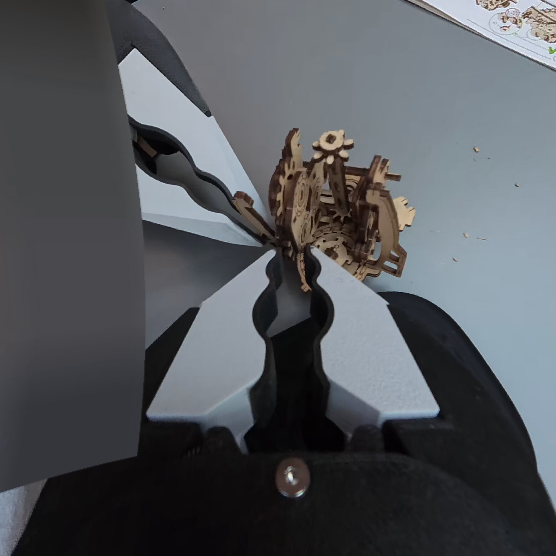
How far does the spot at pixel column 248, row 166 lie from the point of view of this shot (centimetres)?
roughly 21.7 centimetres

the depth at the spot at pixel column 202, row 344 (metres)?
roughly 0.083 metres

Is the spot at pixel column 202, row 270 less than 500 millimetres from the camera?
yep

